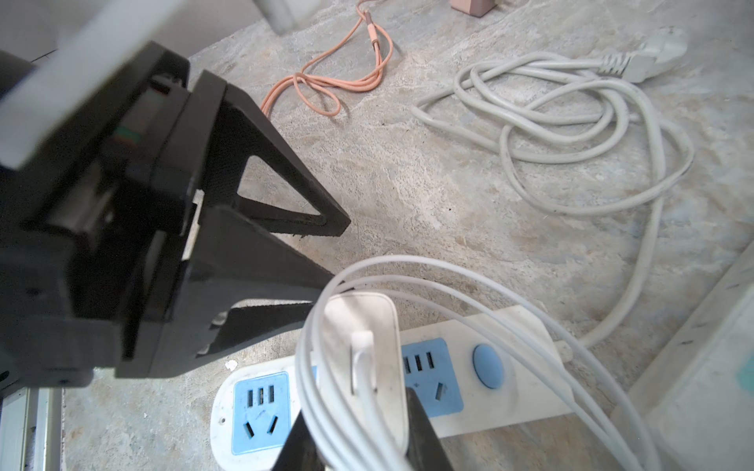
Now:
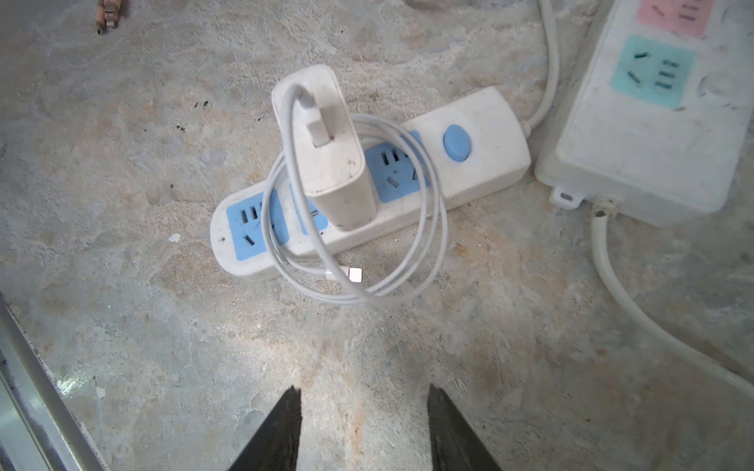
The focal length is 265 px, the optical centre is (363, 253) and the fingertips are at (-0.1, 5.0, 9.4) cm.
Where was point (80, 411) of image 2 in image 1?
out of view
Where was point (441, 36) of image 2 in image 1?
[557, 247]
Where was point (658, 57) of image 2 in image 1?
out of view
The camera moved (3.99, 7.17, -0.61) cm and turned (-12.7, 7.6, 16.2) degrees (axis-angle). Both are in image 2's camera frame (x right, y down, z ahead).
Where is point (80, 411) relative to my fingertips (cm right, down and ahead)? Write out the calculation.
Match in image 1: out of view, so can't triangulate
Depth by eye ≈ 18.6 cm
Right of the camera ≈ -20.0 cm
Down from the camera ≈ 10.4 cm
From the fingertips = (right, down, depth) − fingertips = (-20.0, 10.4, 18.6) − (-0.1, 5.0, 9.4) = (-19.9, 5.4, 9.2) cm
Between the fingers? no
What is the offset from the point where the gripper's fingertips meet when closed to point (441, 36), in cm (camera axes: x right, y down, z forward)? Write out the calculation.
Match in image 1: (557, 247)
Lens distortion: small, but non-square pixels can throw off triangulation
Depth by eye ≈ 19.6 cm
Right of the camera ≈ 5.8 cm
Down from the camera ≈ -15.1 cm
From the fingertips = (right, down, depth) − fingertips = (5.8, -15.1, 19.6) − (-0.1, 5.0, 9.4) = (5.9, -20.1, 10.2) cm
Between the fingers? no
